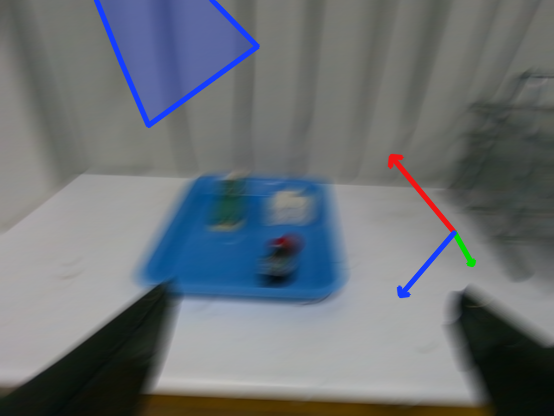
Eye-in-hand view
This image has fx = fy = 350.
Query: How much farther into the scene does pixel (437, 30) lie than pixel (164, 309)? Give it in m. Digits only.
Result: 0.486
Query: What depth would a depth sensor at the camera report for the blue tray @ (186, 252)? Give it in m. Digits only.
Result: 0.527
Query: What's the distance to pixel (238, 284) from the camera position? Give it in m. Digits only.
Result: 0.433
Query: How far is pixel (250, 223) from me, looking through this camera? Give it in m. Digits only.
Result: 0.604
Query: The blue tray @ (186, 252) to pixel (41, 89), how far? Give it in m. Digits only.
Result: 0.426
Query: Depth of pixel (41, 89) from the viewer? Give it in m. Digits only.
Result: 0.632
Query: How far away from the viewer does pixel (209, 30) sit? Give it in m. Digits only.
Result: 0.577
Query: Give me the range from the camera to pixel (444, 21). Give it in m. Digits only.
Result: 0.563
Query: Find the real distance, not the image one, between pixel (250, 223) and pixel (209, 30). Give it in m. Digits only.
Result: 0.332
